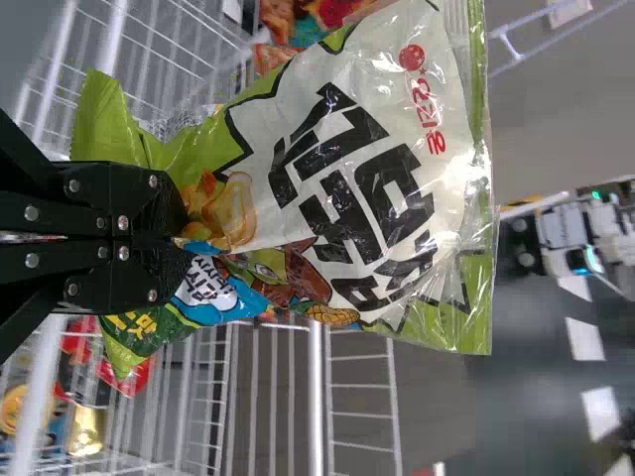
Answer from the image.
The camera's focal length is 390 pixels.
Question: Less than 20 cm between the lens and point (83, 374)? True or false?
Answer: False

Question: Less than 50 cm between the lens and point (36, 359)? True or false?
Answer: True

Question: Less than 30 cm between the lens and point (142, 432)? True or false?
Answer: False

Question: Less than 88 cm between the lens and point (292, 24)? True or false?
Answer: True

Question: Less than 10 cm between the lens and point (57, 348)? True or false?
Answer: False

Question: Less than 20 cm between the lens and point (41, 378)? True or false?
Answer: False

